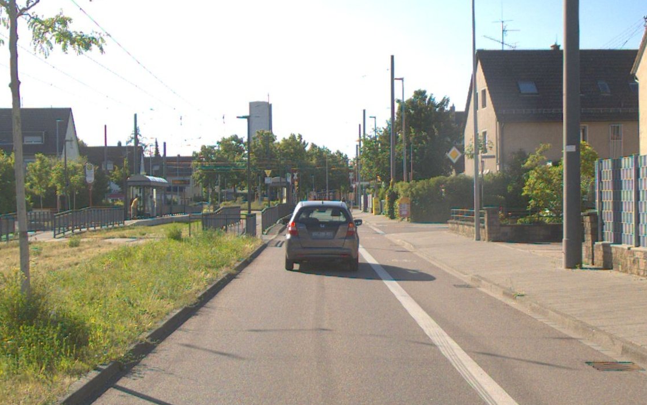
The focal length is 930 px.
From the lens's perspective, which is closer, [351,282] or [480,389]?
[480,389]

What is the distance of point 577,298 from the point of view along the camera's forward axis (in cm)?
1374

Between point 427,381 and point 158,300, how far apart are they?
5537 millimetres

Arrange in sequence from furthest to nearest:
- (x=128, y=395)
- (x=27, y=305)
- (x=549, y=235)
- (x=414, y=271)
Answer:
(x=549, y=235), (x=414, y=271), (x=27, y=305), (x=128, y=395)

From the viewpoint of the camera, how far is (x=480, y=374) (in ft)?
27.7

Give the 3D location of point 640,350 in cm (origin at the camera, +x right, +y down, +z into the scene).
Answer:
(326, 144, 948)

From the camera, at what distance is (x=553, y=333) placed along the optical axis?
11098mm

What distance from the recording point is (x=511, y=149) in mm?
57003

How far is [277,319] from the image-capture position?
1216 centimetres

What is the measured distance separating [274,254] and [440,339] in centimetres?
1549

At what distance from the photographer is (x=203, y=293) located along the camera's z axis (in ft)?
47.6

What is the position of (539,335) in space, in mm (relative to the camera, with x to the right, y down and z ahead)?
(2557, 1491, 10917)

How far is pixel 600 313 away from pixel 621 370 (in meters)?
3.40

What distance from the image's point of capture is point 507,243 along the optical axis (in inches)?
1122

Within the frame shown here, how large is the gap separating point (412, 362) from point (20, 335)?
3.67m

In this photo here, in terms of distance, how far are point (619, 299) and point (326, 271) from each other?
816 cm

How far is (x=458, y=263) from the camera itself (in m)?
22.5

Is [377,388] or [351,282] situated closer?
[377,388]

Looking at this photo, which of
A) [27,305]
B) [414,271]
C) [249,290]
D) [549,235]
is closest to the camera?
[27,305]

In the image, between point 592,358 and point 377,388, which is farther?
point 592,358

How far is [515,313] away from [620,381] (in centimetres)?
498

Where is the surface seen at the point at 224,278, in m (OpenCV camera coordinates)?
(-1.86, 1.36, 17.53)

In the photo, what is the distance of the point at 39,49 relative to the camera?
10536mm
